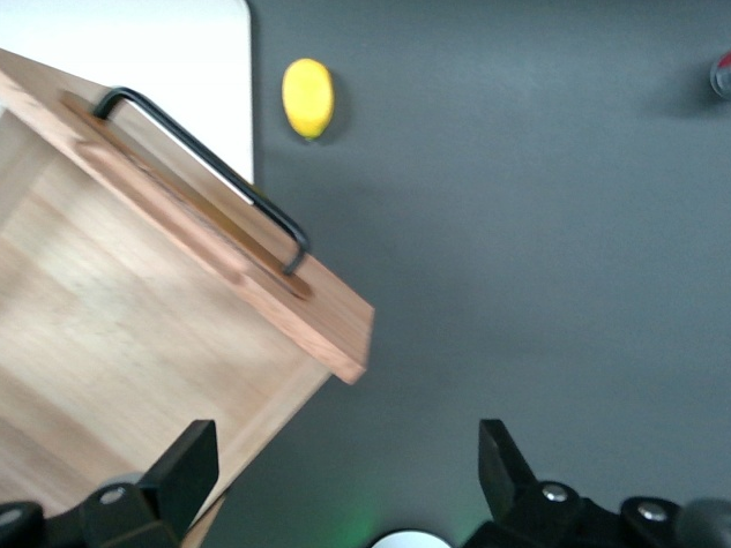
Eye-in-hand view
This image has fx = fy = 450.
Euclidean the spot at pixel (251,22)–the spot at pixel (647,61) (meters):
0.455
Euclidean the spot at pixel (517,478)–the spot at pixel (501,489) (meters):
0.009
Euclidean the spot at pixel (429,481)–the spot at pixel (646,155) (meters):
0.523
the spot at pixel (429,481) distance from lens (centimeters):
64.6
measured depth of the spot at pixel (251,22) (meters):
0.511
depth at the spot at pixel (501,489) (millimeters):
111
